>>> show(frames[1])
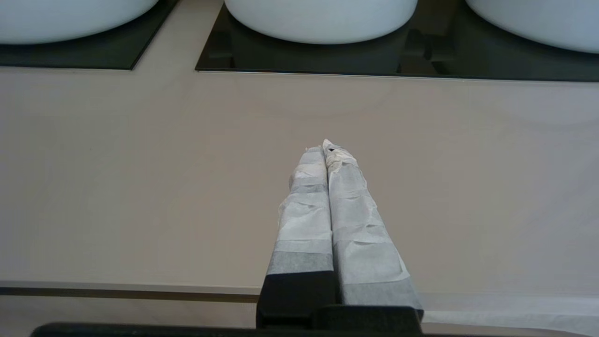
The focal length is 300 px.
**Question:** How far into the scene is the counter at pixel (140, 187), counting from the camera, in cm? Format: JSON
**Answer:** {"estimate_cm": 27.0}

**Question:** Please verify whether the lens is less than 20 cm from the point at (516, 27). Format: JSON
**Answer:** {"estimate": false}

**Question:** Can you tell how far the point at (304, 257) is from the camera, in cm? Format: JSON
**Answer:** {"estimate_cm": 7.9}

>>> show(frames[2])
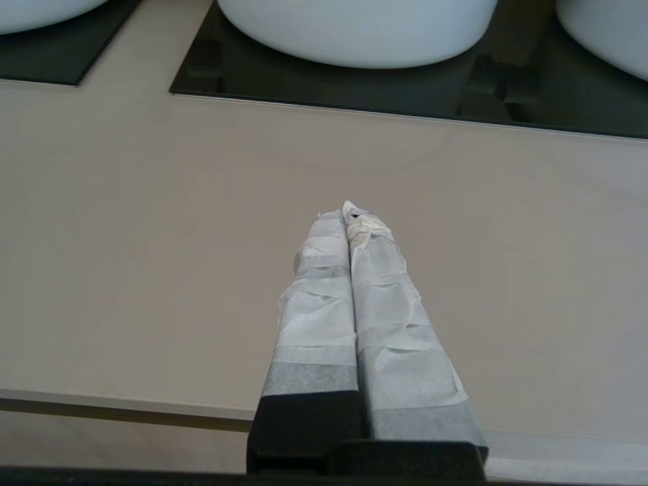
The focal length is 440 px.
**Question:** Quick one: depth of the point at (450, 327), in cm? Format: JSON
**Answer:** {"estimate_cm": 25.0}

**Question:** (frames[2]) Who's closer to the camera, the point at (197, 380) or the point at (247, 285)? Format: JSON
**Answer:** {"estimate": "point at (197, 380)"}

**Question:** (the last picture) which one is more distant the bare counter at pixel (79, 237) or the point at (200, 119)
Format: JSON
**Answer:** {"estimate": "point at (200, 119)"}

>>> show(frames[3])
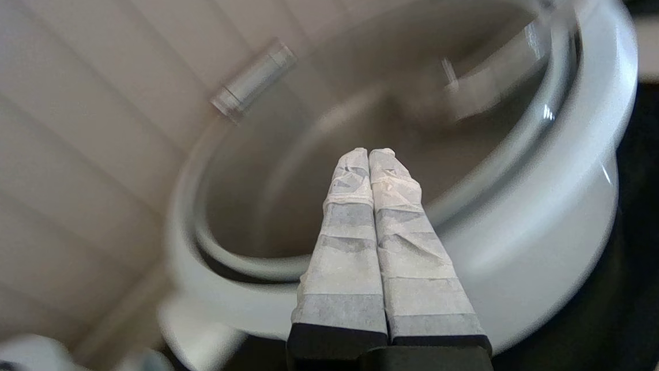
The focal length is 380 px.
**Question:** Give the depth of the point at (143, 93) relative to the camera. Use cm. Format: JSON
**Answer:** {"estimate_cm": 43.2}

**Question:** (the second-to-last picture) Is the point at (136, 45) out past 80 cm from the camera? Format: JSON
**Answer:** {"estimate": false}

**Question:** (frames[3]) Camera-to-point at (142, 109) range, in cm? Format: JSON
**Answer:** {"estimate_cm": 43.5}

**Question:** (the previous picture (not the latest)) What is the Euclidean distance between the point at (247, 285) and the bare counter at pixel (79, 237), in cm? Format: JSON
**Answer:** {"estimate_cm": 11.6}

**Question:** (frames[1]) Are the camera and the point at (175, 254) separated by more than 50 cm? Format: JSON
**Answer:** {"estimate": false}

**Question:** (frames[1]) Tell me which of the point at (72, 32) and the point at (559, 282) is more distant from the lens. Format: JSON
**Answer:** {"estimate": "point at (72, 32)"}

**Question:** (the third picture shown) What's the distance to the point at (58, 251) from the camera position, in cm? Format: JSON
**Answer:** {"estimate_cm": 42.3}

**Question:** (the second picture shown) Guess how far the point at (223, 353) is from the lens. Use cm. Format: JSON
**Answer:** {"estimate_cm": 23.2}

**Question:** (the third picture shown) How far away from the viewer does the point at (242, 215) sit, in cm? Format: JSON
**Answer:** {"estimate_cm": 34.8}

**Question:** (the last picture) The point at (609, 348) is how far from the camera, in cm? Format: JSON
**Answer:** {"estimate_cm": 20.2}

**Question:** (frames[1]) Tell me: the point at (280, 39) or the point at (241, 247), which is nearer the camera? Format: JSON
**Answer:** {"estimate": "point at (241, 247)"}

